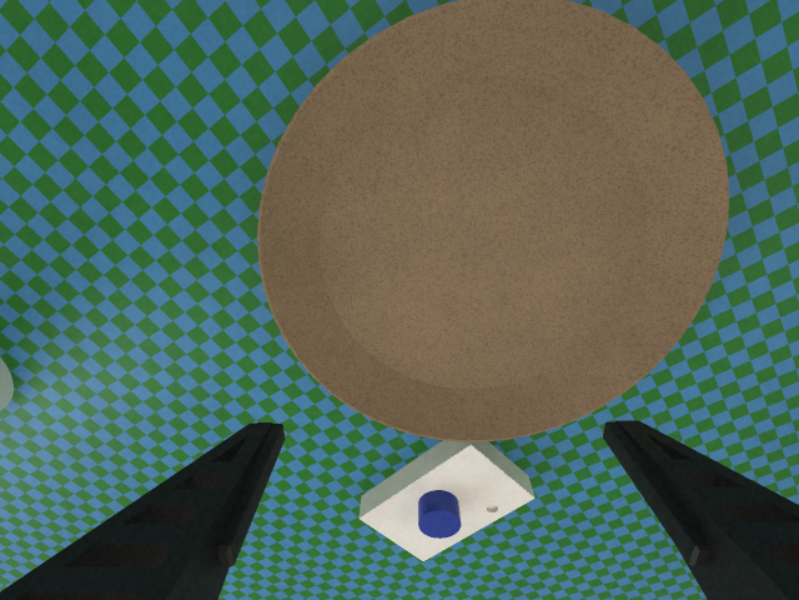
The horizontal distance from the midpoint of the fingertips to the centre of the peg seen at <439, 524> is 8.7 inches.
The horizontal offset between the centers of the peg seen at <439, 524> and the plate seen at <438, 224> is 7.8 inches.
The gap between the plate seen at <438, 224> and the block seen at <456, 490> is 0.2 inches.
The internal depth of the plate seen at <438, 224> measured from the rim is 0.8 inches.
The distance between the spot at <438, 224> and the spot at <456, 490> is 8.1 inches.
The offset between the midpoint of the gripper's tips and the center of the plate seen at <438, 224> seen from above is 1.7 inches.
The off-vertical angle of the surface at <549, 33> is 55 degrees.
